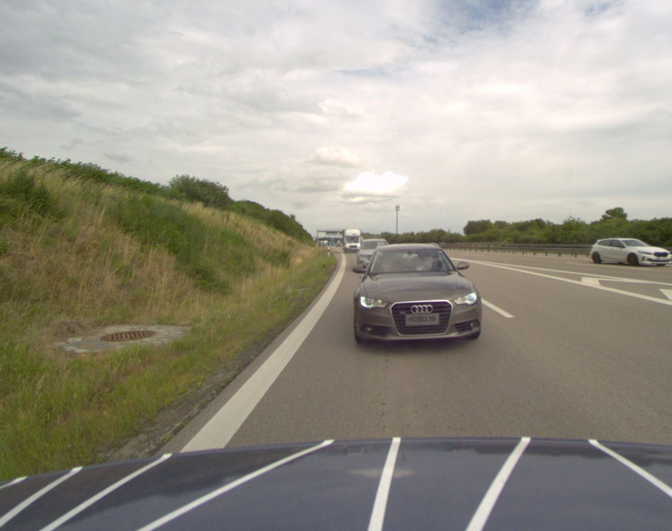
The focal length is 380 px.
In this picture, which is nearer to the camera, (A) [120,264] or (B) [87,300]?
(B) [87,300]

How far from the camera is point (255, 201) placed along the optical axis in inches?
3139

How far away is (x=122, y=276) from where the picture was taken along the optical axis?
11.7 m

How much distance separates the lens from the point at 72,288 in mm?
9385

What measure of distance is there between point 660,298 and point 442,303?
24.5 ft

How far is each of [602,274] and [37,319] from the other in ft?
58.3

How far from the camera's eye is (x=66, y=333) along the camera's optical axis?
24.1 feet

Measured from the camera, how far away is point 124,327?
27.7 ft

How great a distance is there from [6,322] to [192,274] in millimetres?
7332

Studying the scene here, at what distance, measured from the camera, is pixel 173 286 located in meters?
12.8

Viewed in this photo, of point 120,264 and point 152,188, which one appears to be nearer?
point 120,264

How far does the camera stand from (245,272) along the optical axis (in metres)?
18.5

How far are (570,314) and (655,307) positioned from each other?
2.18m

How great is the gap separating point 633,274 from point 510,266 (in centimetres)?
626

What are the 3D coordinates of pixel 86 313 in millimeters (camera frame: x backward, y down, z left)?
(-8985, 958, 5021)

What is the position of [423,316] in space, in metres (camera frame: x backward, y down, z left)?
(-4.79, 0.66, -1.16)

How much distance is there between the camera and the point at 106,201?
1691 centimetres

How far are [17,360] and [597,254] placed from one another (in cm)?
2327

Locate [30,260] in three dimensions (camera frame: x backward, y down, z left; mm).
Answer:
(-9712, -158, 6561)

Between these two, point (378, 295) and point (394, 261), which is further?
point (394, 261)

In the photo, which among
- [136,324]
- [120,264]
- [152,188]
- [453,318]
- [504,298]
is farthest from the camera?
[152,188]

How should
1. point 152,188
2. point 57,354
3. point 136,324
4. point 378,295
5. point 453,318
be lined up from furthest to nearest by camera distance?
point 152,188
point 136,324
point 57,354
point 378,295
point 453,318

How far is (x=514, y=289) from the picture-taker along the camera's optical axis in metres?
11.4
